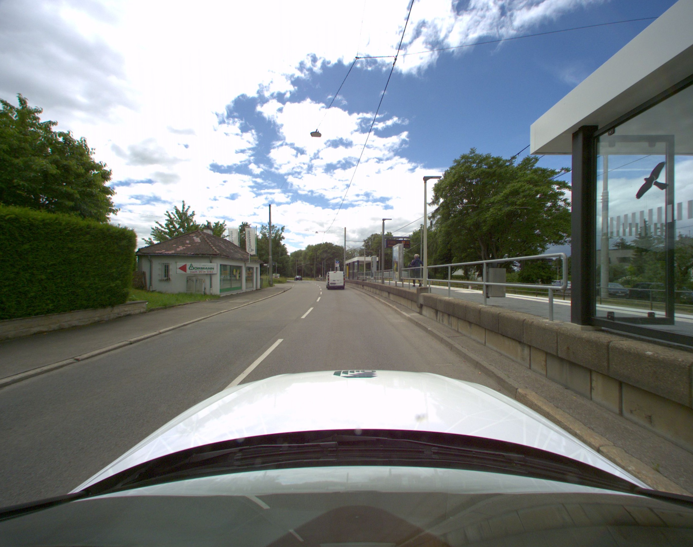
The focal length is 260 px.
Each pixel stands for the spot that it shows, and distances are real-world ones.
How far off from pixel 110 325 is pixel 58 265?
209 centimetres

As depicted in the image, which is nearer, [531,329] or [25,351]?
[531,329]

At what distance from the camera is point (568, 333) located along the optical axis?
291cm

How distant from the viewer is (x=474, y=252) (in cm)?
3740

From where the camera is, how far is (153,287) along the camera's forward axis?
623 inches

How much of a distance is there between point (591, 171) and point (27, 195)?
667 inches

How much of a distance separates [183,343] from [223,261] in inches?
470

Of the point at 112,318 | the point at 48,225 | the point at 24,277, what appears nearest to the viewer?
the point at 24,277

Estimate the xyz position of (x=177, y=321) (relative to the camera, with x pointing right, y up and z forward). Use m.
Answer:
(-5.91, -1.65, 8.79)

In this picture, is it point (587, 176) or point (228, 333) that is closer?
point (587, 176)

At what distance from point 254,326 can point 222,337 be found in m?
1.36

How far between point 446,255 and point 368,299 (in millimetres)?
28997

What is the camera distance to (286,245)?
62.5 metres

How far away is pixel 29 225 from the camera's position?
5962 millimetres

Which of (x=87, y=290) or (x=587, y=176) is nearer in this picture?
(x=587, y=176)

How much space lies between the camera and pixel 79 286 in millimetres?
7169

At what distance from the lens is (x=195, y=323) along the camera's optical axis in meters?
8.79

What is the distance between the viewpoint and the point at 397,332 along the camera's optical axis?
684 cm

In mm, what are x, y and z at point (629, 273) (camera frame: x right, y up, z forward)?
(55854, -202, 52133)

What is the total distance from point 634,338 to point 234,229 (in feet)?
112

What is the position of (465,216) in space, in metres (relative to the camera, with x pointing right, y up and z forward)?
(12.86, 6.20, 29.13)

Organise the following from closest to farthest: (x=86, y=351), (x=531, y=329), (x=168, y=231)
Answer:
(x=531, y=329)
(x=86, y=351)
(x=168, y=231)

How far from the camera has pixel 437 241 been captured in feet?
145
